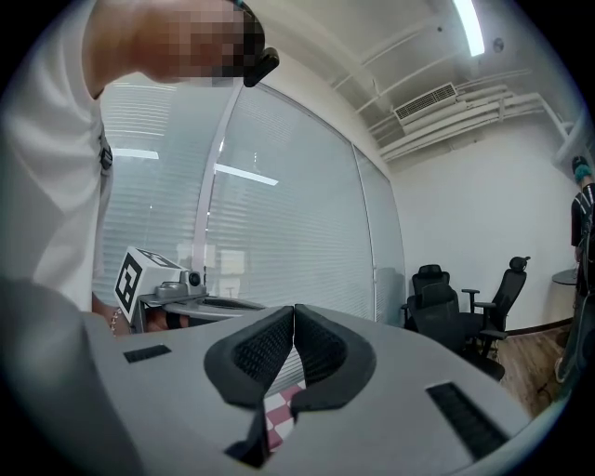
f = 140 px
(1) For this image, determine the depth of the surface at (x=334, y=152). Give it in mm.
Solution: About 951 mm
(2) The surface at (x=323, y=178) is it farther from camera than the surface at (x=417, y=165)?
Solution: No
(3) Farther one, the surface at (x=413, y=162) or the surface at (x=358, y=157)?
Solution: The surface at (x=413, y=162)
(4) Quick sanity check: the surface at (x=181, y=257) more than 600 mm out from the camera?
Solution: No
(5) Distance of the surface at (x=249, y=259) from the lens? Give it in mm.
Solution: About 469 mm
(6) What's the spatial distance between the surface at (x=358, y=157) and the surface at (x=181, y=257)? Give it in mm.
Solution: About 1540 mm
